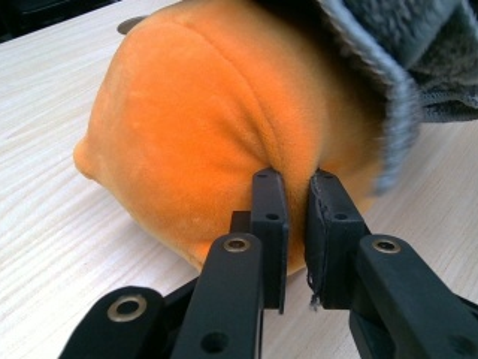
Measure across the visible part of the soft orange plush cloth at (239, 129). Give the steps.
Actual size ≈ 9.0 cm
Opposite edges: (149, 230), (325, 34)
Apparent size = √((325 − 149)² + (230 − 34)²) = 263 px
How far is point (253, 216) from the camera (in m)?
0.08
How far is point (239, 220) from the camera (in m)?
0.09
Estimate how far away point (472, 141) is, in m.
0.21
